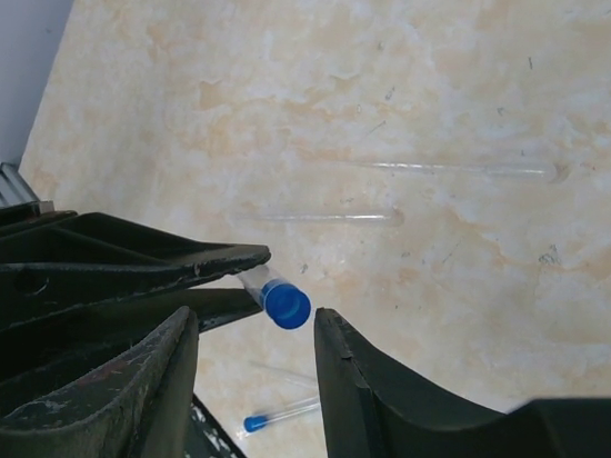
Measured from the fingertips, the blue cap at pixel x=286, y=305 is 0.4 in away.
